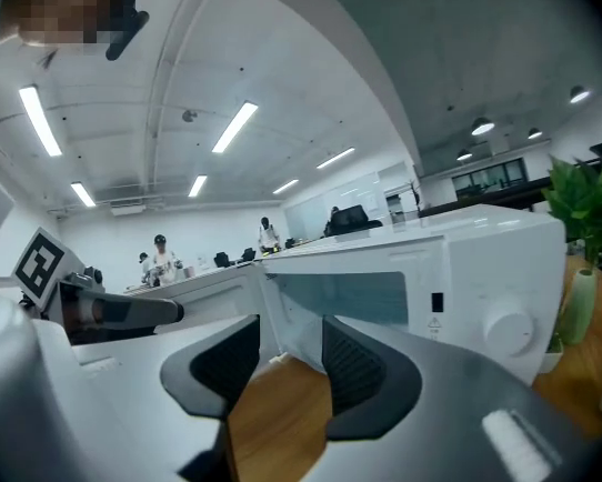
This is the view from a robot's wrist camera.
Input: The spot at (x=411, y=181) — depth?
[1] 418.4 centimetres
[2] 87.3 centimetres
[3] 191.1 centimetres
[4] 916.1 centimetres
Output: [1] 418.4 centimetres
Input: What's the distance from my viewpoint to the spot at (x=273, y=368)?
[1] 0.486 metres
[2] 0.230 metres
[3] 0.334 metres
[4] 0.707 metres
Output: [3] 0.334 metres
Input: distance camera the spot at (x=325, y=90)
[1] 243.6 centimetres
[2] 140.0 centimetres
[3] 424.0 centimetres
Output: [1] 243.6 centimetres
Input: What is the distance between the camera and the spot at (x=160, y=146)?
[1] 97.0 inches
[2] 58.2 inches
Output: [1] 97.0 inches
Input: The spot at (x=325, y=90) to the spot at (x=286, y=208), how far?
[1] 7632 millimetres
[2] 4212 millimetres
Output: [2] 4212 millimetres
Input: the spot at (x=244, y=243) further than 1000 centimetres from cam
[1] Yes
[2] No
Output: [2] No
